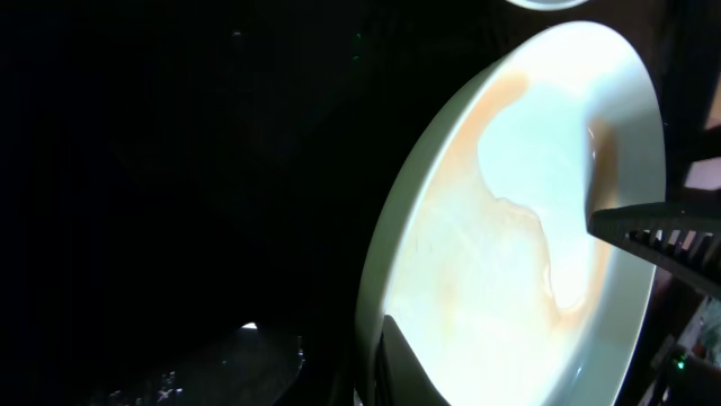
The camera is separated from the point at x=563, y=208 by 165 mm.
In the comparison between the point at x=273, y=45 and the point at x=579, y=61, the closer to the camera is the point at x=273, y=45.
Seen from the camera, the point at x=693, y=249 lies at a depth of 157 mm.
The distance between the lens and the point at x=702, y=256 is 156 mm.
Along the camera's viewing axis, the point at x=568, y=105 is 147 mm out.
The depth of the point at x=641, y=137 is 168 mm.
Going straight from the point at x=693, y=249 to the point at x=273, y=45 covers 188 mm.
